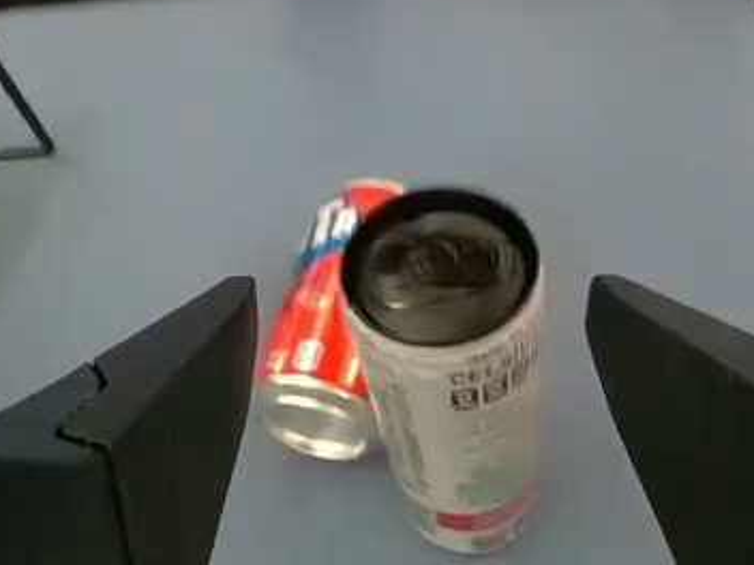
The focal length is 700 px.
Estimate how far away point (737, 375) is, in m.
0.071
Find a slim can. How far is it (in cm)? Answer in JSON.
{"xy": [442, 356], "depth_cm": 17.0}
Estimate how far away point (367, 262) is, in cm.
18.3
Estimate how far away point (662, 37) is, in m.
0.491
